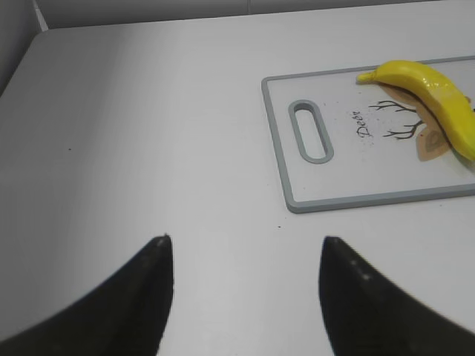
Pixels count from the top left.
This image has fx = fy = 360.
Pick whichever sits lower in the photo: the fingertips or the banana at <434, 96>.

The fingertips are lower in the photo.

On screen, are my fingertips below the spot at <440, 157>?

Yes.

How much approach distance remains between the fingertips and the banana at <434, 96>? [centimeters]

Still 34.4 centimeters.

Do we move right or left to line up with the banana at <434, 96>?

The answer is right.

